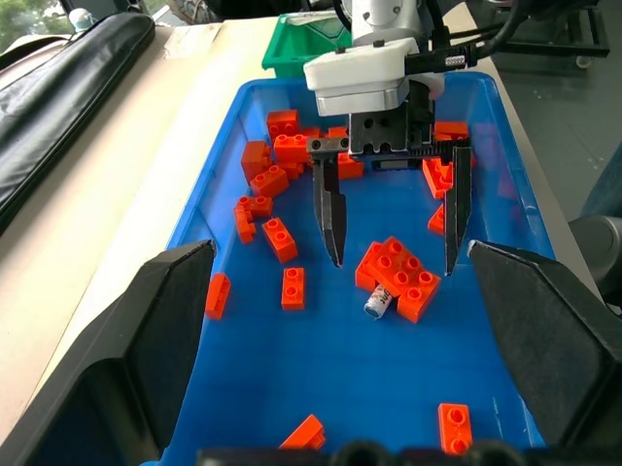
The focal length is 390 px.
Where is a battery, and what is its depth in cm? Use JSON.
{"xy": [381, 298], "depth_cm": 25.2}
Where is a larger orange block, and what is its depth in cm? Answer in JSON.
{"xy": [454, 421], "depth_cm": 20.3}
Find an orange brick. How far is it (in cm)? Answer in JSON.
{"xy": [219, 288], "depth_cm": 27.1}
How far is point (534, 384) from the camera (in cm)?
7.2
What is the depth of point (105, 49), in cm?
51.7
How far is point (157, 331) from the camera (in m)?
0.066
